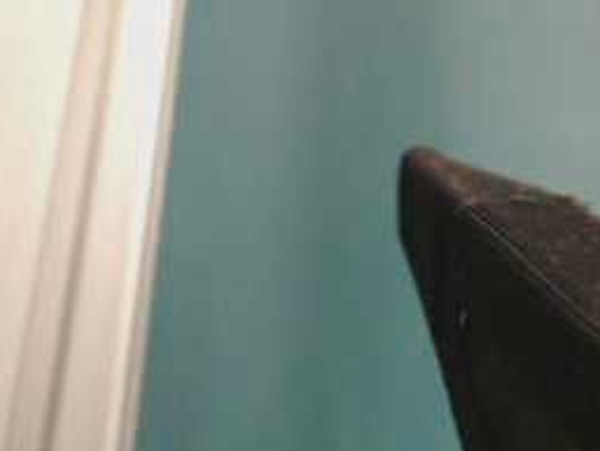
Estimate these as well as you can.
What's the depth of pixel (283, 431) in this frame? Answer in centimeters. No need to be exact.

28 cm

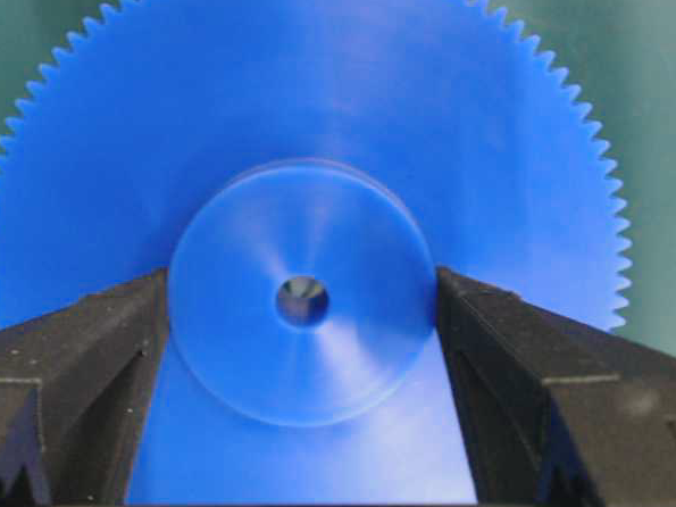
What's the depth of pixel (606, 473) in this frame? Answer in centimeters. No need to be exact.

8 cm

